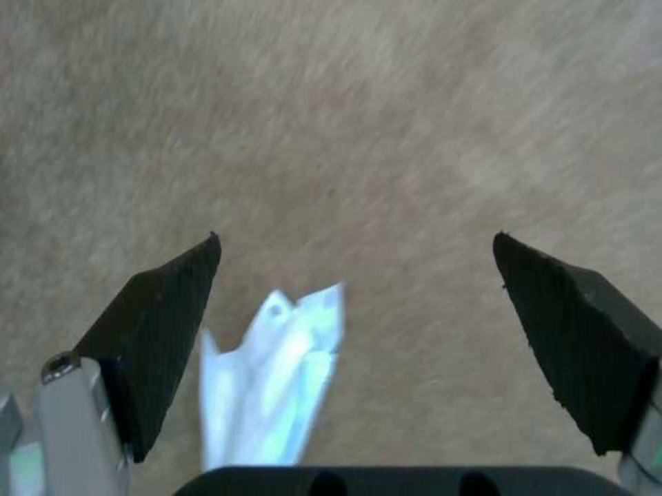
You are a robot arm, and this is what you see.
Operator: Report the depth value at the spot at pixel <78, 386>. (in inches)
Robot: 2.5 inches.
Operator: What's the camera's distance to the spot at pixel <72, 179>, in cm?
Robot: 29.3 centimetres.
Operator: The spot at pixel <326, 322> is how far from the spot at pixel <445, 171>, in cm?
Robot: 12.5 centimetres.
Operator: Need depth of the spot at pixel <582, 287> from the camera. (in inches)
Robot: 3.4 inches.
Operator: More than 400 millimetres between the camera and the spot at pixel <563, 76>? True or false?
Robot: False.
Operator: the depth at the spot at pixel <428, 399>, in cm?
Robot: 22.1 centimetres.
